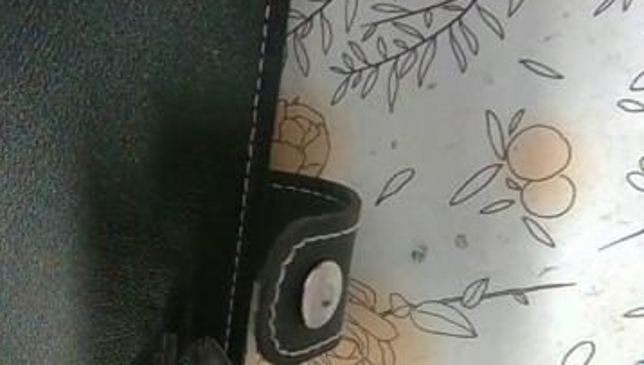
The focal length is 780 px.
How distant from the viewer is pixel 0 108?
0.14m

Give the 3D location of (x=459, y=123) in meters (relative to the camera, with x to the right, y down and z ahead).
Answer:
(0.023, -0.010, 0.143)

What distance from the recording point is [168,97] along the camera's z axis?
0.14 meters

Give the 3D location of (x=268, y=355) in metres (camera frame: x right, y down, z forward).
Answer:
(-0.009, 0.029, 0.129)

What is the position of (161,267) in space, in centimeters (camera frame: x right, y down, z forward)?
(-3.0, 1.6, 14.2)

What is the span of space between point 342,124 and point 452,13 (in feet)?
0.09

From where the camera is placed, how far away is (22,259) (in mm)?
144

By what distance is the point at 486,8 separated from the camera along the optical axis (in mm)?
140

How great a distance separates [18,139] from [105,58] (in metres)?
0.02

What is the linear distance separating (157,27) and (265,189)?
1.35 inches

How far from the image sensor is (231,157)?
13.9cm

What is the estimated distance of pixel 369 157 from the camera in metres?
0.14

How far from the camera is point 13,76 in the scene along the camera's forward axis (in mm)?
139

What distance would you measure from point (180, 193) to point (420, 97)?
0.148 ft

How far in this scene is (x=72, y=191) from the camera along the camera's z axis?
0.14 meters

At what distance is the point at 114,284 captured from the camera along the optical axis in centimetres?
14.4

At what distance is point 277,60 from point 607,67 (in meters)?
0.05

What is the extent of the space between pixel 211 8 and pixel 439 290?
0.07 metres
